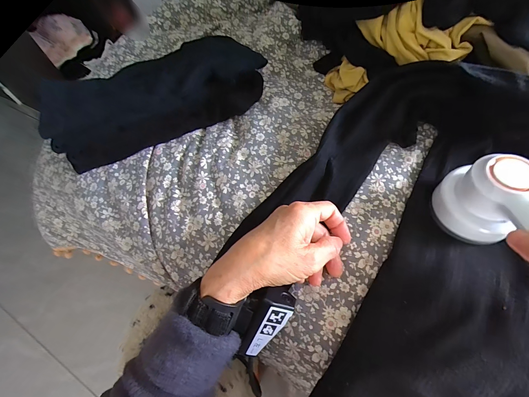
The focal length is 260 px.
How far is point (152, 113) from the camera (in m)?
0.32
